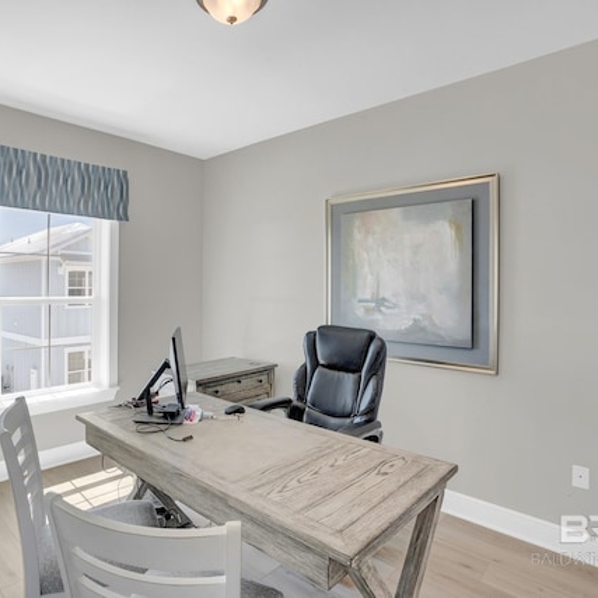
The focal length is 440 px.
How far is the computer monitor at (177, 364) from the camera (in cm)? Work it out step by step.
Opposite edges: (174, 330), (183, 410)
Physical span ≈ 34.6 cm
Apparent span = √((183 − 174)² + (410 − 330)²) = 81 px
Depth = focal length × physical span / apparent span = 440 × 34.6 / 81 = 188.0 cm
